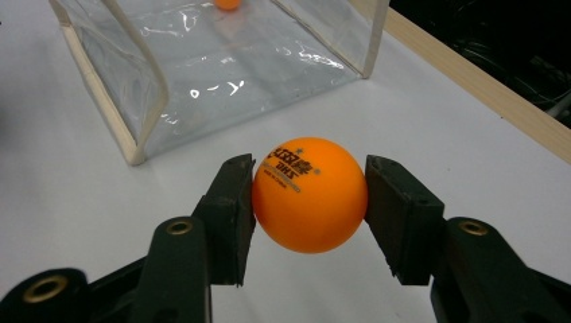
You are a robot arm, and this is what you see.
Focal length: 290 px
> 1 cm wide hole, the ball within at (310, 185) pass or not
No.
> what depth is the ball within at (310, 185) at
Answer in centimetres. No need to be exact.
7 cm.
